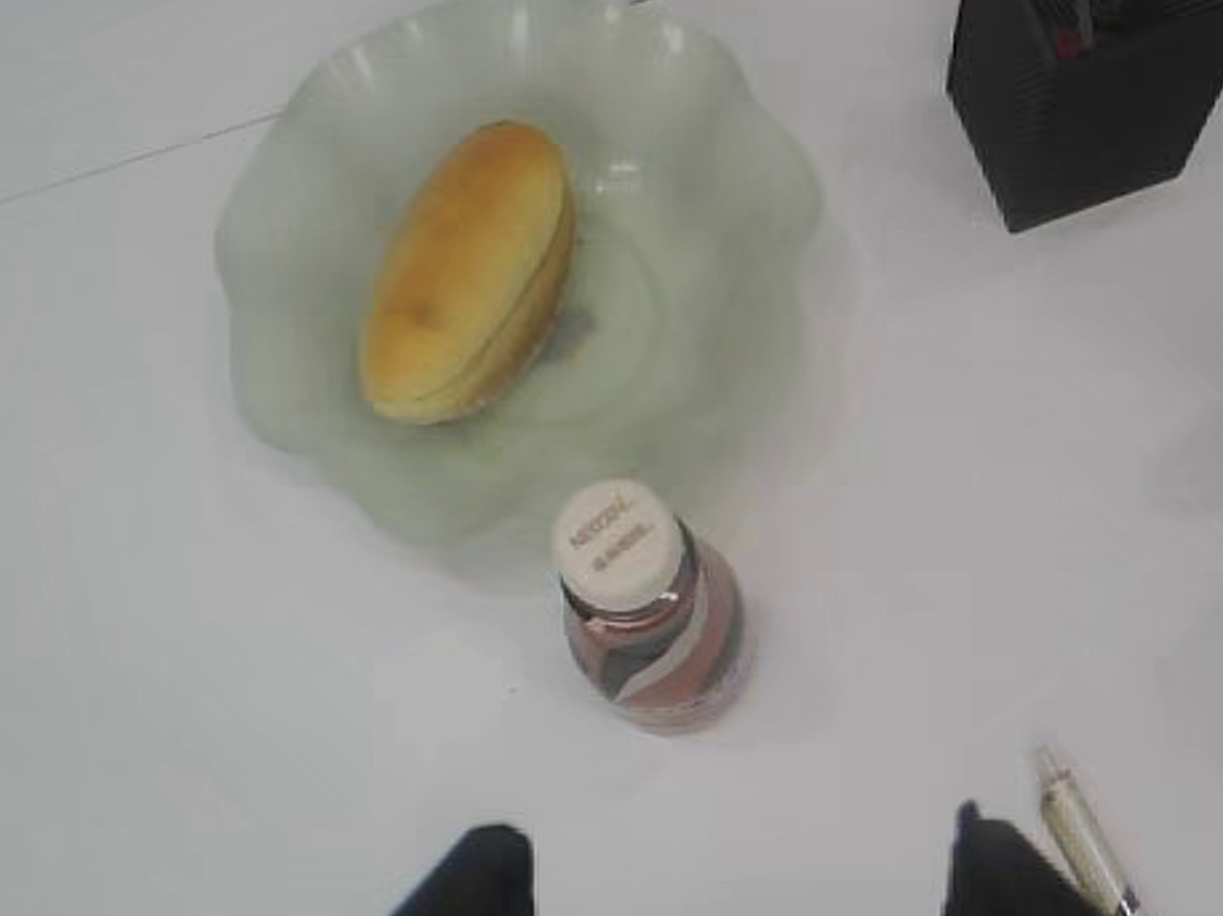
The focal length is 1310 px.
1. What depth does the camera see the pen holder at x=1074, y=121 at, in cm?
~45.2 cm.
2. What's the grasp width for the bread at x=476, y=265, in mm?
~62 mm.
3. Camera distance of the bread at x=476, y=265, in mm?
~458 mm.
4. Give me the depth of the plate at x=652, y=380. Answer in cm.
~51.1 cm.
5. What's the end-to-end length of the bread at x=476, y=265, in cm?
~11.6 cm.
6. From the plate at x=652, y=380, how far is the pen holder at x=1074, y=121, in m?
~0.177 m.
